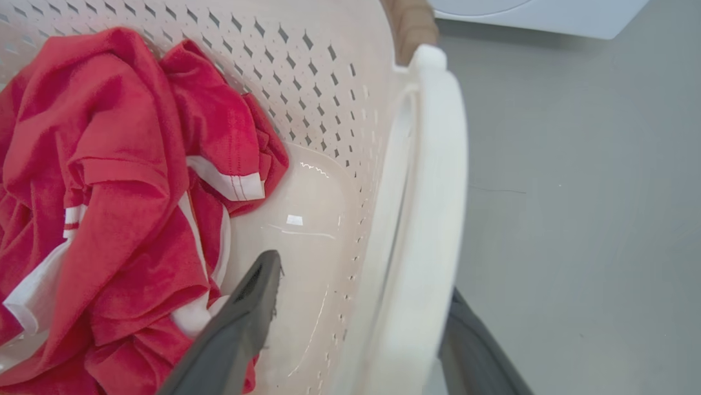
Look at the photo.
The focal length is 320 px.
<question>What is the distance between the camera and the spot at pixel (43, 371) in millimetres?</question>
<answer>133 mm</answer>
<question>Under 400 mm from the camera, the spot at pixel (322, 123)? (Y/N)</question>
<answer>Y</answer>
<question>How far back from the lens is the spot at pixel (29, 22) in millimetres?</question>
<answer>147 mm</answer>
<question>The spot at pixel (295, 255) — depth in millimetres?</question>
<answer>186 mm</answer>
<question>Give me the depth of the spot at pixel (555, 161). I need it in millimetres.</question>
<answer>201 mm</answer>
